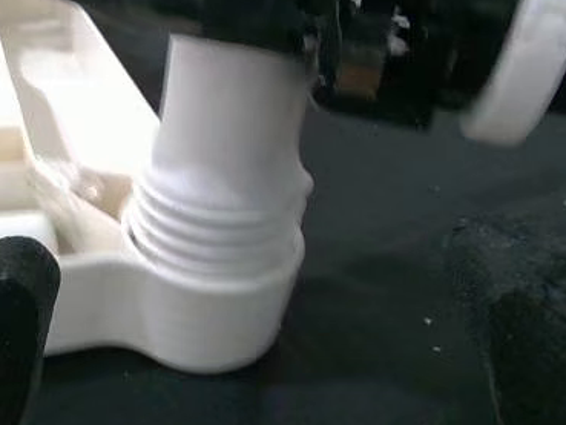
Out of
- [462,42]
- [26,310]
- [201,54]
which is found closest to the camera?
[26,310]

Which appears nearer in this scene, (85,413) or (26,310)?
(26,310)

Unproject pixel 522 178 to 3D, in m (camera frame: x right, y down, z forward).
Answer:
(0.130, -0.019, 0.363)

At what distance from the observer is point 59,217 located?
0.194 meters

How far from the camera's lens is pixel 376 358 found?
21.0 cm

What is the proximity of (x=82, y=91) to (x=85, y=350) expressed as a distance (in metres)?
0.183

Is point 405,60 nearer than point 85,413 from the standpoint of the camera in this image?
Yes

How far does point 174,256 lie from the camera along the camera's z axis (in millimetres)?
179

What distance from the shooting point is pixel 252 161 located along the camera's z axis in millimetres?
169

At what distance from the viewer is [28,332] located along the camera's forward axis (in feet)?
0.258

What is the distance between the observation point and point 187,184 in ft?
0.563

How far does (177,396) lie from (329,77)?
10.5 centimetres

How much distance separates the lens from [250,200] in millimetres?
175

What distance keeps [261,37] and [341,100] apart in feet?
0.067

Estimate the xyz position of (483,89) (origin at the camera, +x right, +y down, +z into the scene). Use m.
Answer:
(0.036, -0.023, 0.120)

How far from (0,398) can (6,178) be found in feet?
0.451

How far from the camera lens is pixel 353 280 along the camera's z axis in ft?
0.800

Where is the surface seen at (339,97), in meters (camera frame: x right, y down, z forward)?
(0.011, -0.023, 0.128)

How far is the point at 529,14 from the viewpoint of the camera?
0.353 ft

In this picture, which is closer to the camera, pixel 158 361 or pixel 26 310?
pixel 26 310

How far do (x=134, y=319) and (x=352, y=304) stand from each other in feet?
0.264

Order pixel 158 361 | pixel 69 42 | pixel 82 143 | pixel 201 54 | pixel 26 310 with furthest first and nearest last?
pixel 69 42 > pixel 82 143 > pixel 158 361 > pixel 201 54 > pixel 26 310
